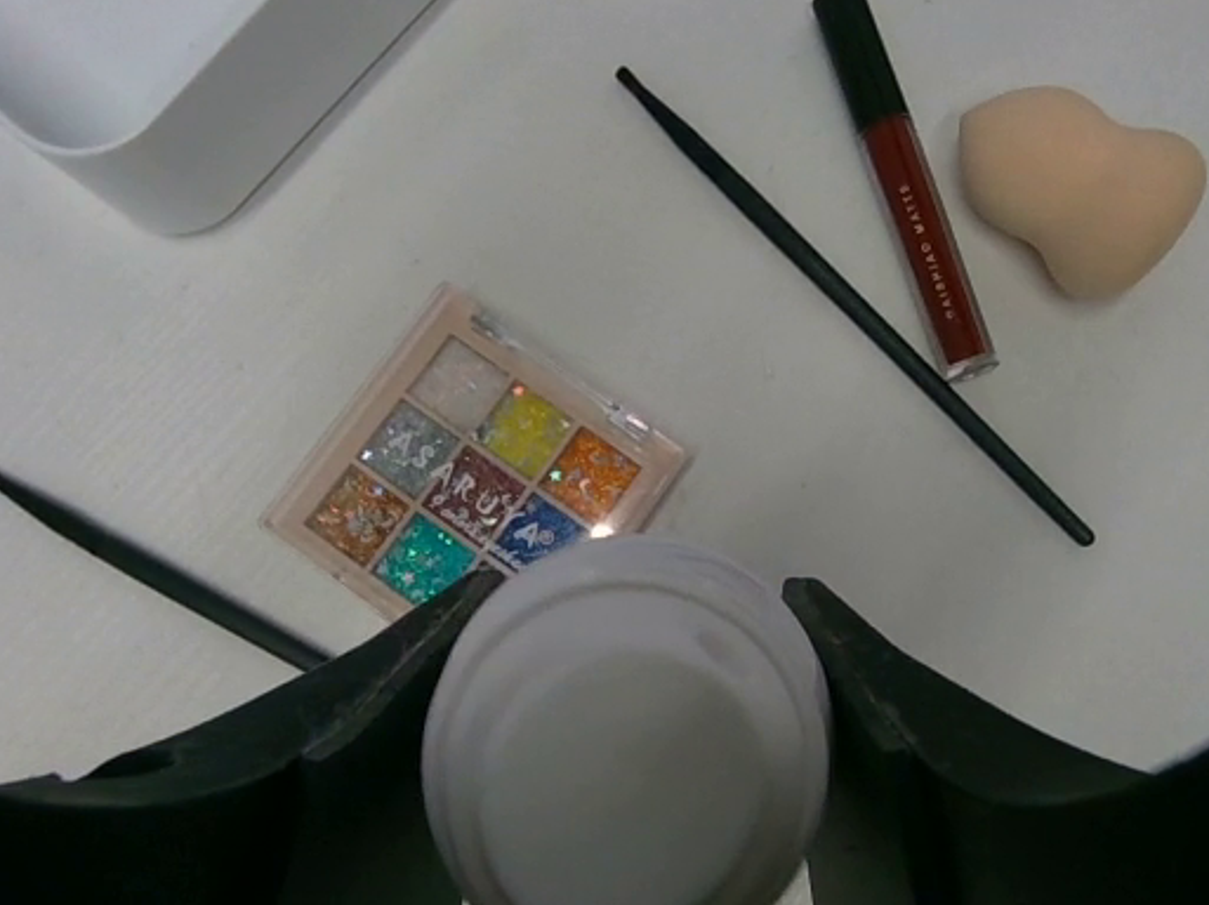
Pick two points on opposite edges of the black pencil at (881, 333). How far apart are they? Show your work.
Actual span ~ 16.3 cm
Edges: (618, 70), (1091, 543)
Span in pixels = sqrt((1091 - 618)**2 + (543 - 70)**2) = 669 px
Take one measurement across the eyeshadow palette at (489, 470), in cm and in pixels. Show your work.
Actual span ~ 7.0 cm
Edges: (384, 614), (563, 370)
Span in pixels = sqrt((563 - 384)**2 + (614 - 370)**2) = 303 px
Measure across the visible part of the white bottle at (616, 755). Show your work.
Actual span ~ 4.1 cm
Edges: (423, 755), (828, 755)
Span in pixels = 828 - 423 = 405 px
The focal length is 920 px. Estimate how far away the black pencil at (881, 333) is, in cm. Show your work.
Depth = focal length * actual span / span in pixels = 920 * 16.3 / 669 = 22.4 cm
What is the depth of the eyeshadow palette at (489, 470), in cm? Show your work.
Depth = focal length * actual span / span in pixels = 920 * 7.0 / 303 = 21.3 cm
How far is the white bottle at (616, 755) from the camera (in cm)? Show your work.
Depth = focal length * actual span / span in pixels = 920 * 4.1 / 405 = 9.3 cm
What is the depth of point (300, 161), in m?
0.226
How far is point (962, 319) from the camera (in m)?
0.216
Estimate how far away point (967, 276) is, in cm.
22.0
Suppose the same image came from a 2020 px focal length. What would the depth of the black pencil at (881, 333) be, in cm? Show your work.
Depth = focal length * actual span / span in pixels = 2020 * 16.3 / 669 = 49.2 cm
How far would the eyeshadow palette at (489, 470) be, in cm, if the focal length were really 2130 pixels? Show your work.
Depth = focal length * actual span / span in pixels = 2130 * 7.0 / 303 = 49.2 cm
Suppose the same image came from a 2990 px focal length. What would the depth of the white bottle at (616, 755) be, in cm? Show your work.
Depth = focal length * actual span / span in pixels = 2990 * 4.1 / 405 = 30.3 cm
